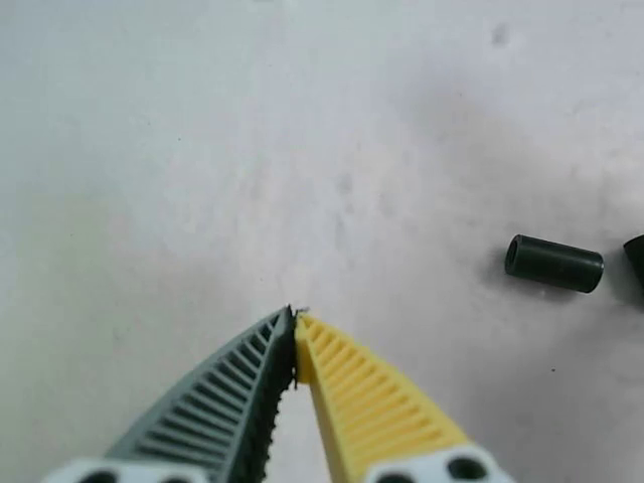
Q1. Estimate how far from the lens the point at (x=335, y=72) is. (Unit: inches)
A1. 10.1

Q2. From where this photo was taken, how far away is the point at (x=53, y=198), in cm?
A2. 24.8

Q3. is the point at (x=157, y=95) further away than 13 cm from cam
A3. Yes.

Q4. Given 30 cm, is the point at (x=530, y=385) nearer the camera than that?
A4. Yes.

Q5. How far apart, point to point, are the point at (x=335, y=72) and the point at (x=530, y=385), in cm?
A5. 18.6

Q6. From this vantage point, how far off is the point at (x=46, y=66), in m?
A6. 0.283

